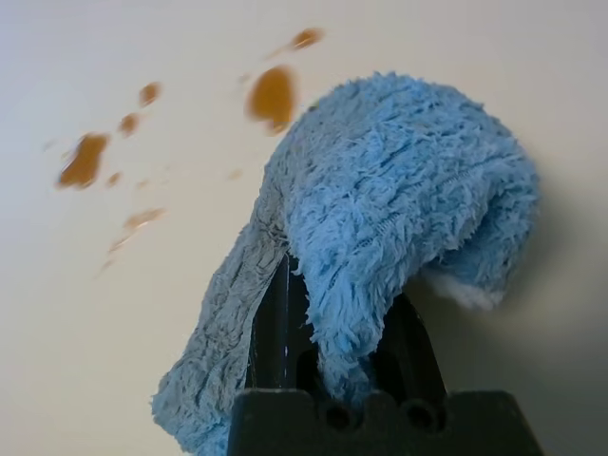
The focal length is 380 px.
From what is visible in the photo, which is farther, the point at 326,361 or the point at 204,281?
the point at 204,281

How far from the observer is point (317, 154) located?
104mm

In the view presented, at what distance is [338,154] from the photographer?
0.306 feet

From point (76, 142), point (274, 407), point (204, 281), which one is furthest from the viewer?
point (76, 142)

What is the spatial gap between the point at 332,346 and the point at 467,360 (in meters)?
0.075

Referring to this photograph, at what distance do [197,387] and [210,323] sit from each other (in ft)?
0.061

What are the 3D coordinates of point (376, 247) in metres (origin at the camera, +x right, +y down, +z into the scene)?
(0.017, 0.004, 0.080)

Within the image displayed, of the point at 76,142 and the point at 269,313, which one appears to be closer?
the point at 269,313

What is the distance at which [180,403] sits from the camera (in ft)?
0.361

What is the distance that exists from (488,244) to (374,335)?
0.144 ft

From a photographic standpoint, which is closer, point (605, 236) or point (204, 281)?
point (605, 236)

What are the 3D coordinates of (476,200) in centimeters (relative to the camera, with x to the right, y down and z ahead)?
(4.0, -0.6, 8.4)

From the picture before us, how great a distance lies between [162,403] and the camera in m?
0.112

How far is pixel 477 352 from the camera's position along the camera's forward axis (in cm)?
12.6

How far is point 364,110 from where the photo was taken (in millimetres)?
101

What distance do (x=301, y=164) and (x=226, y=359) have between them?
0.062 m

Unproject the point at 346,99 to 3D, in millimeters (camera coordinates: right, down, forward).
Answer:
(14, -38, 109)

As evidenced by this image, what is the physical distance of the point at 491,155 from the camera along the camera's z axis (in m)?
0.087

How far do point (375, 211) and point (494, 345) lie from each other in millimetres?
78

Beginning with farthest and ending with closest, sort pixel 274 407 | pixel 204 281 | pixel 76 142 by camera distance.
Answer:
pixel 76 142
pixel 204 281
pixel 274 407

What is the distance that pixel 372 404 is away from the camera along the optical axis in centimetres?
6.1

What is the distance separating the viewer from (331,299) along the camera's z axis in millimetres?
79

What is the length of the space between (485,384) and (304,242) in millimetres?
85
